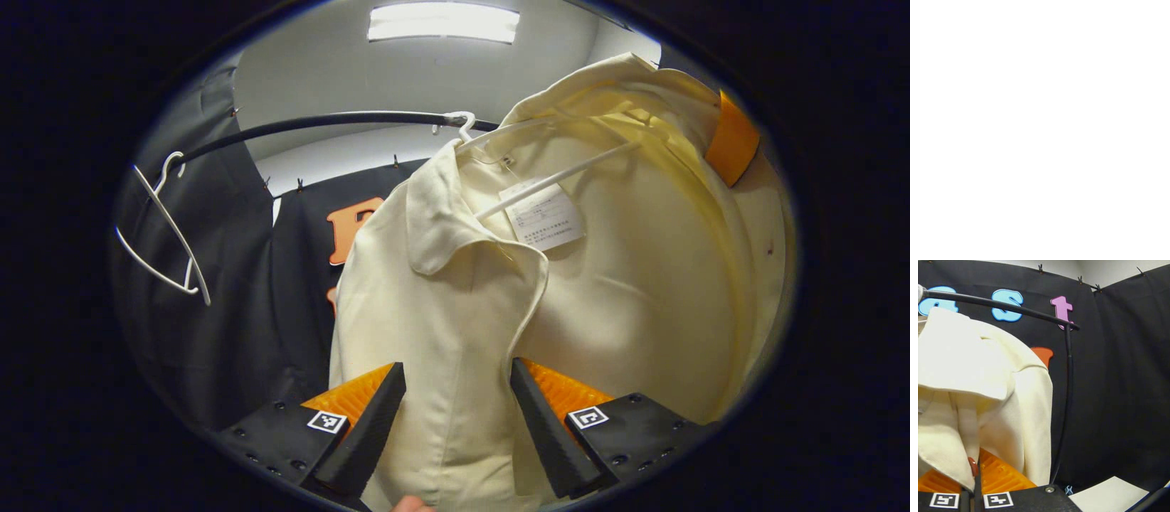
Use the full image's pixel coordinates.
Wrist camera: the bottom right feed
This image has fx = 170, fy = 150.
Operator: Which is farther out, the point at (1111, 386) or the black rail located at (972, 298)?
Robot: point at (1111, 386)
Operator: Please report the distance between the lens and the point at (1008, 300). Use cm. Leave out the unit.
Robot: 89
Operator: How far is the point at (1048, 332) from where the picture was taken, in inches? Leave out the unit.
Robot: 40
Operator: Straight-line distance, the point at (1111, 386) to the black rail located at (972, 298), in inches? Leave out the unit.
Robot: 45
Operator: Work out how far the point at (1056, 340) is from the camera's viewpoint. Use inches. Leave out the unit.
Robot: 41
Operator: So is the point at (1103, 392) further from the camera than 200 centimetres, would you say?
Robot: no
